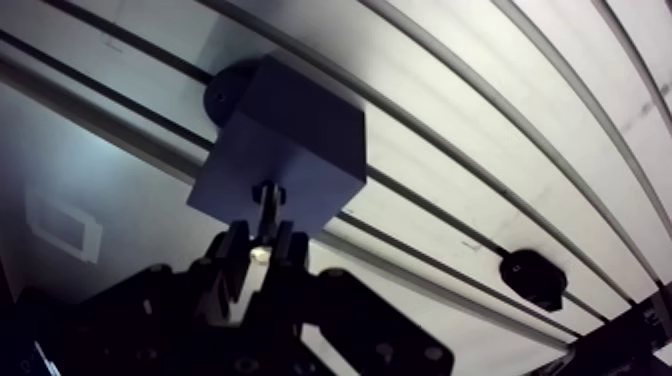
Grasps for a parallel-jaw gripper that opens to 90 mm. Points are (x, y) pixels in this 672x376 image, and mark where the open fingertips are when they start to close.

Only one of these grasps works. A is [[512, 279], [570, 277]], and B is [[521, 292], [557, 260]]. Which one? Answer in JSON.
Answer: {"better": "B", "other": "slips"}

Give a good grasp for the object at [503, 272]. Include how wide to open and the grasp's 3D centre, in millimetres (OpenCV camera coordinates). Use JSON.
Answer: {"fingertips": [[511, 294], [559, 254]], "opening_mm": 73, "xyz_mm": [205, 78, 344]}

